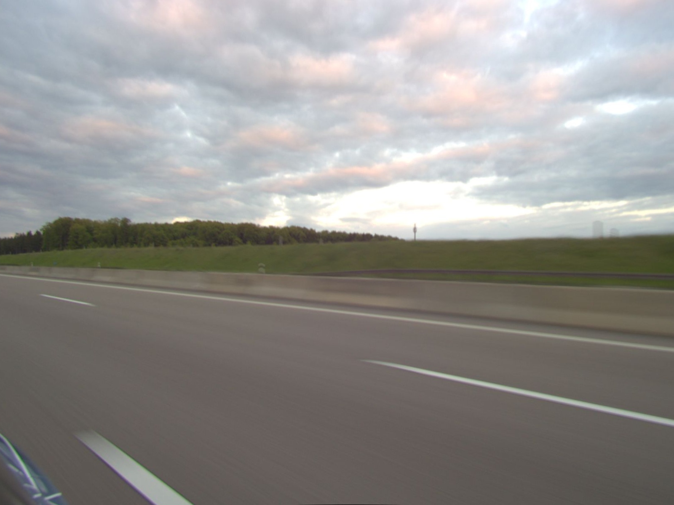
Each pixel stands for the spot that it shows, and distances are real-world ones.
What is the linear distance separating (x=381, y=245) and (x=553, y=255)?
17.5 metres

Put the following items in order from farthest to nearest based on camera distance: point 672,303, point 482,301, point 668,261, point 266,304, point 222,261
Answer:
1. point 222,261
2. point 668,261
3. point 266,304
4. point 482,301
5. point 672,303

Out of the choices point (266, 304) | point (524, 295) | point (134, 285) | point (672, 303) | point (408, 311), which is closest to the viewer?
point (672, 303)

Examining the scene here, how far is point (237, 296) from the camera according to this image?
16.5m

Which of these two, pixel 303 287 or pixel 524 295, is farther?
pixel 303 287

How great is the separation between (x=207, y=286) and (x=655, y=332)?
52.1ft

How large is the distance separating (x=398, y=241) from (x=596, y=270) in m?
19.5

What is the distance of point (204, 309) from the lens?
12370 millimetres

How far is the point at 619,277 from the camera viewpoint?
2294cm

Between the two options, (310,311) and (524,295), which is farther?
(310,311)

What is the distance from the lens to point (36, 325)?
394 inches

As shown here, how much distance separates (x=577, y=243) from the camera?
1210 inches

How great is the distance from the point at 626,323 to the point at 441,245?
31.3 meters

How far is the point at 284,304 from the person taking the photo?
1355 centimetres

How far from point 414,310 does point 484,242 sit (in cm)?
2769

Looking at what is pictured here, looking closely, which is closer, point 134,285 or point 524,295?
point 524,295

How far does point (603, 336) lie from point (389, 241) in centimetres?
3717

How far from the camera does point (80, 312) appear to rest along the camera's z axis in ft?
40.4

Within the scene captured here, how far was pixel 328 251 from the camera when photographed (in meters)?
48.1

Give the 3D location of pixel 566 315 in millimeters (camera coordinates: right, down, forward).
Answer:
(4783, 1281, 8604)

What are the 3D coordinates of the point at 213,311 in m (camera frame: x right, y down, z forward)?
(-3.50, 1.62, 12.05)

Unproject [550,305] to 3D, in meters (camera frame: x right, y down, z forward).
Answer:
(4.58, 1.11, 8.86)

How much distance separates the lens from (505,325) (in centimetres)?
896
